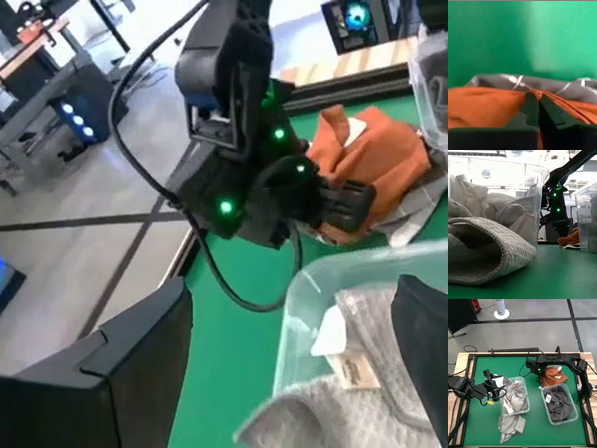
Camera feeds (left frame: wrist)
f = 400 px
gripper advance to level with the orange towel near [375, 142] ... 40 cm
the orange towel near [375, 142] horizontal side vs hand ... Right
